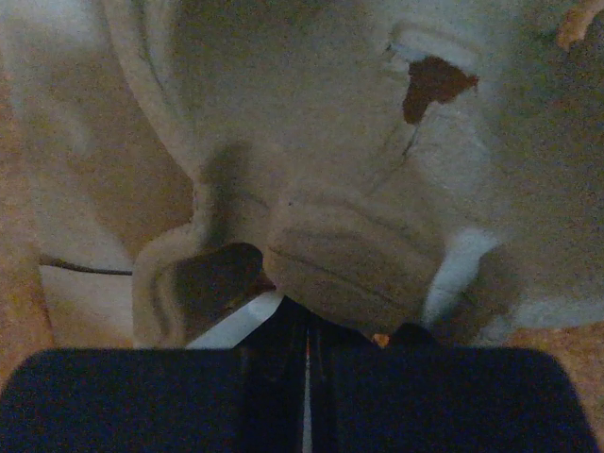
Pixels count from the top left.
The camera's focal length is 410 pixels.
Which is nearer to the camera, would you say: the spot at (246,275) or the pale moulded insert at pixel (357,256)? pale moulded insert at pixel (357,256)
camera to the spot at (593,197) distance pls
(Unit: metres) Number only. 0.069
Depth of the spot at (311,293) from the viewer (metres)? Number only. 0.093
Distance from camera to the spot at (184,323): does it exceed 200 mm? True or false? False
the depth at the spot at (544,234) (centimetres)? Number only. 7.2
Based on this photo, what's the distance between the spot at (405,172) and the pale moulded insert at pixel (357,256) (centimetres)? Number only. 1.9
